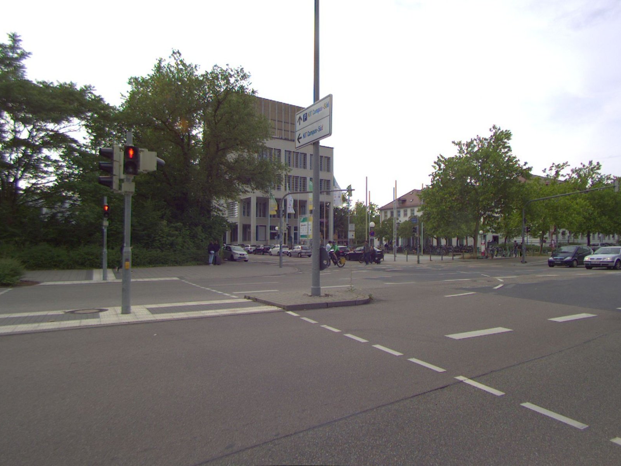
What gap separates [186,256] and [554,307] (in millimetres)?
21837

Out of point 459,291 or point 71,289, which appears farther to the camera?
point 71,289

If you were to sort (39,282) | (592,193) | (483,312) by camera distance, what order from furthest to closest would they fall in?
(592,193) > (39,282) > (483,312)

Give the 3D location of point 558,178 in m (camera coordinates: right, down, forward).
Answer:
(30.43, -6.45, 47.47)

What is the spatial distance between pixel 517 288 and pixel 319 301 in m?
6.73

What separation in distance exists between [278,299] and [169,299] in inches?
104

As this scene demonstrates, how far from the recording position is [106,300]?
8.96 metres

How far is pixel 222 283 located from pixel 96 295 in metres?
4.45

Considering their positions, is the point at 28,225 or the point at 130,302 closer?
the point at 130,302

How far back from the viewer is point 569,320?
22.8ft

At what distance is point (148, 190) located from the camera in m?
30.5

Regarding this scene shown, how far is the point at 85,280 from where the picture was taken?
574 inches

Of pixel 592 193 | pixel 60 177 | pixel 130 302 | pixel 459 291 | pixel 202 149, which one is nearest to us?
pixel 130 302

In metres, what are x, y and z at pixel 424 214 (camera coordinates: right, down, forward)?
(12.24, -1.92, 41.47)

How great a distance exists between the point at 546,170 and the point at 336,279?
142ft

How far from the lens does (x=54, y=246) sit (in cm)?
2078

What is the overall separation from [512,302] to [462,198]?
30359 millimetres

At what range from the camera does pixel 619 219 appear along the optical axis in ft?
168

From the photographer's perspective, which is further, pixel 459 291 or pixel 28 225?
pixel 28 225

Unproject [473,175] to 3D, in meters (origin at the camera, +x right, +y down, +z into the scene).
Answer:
(17.23, -5.87, 40.86)

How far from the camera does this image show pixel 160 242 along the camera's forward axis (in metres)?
24.2

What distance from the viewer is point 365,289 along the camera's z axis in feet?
36.2

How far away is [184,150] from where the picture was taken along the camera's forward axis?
29668 mm
